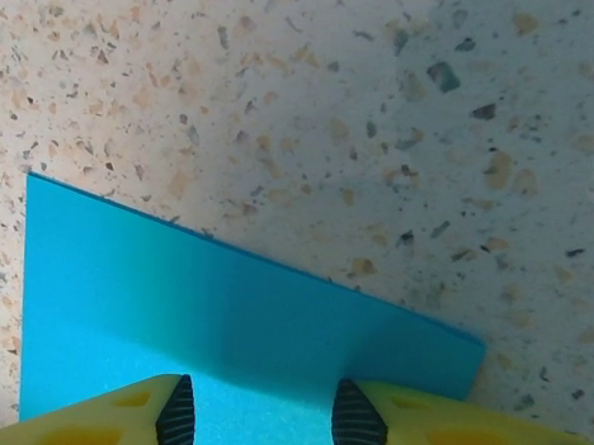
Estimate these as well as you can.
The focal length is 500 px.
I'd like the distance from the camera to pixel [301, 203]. 3.3 inches
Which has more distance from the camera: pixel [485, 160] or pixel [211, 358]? pixel [211, 358]
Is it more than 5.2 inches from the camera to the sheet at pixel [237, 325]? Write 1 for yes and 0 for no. 0
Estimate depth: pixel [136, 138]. 3.6 inches
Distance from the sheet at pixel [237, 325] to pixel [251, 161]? 1.3 inches
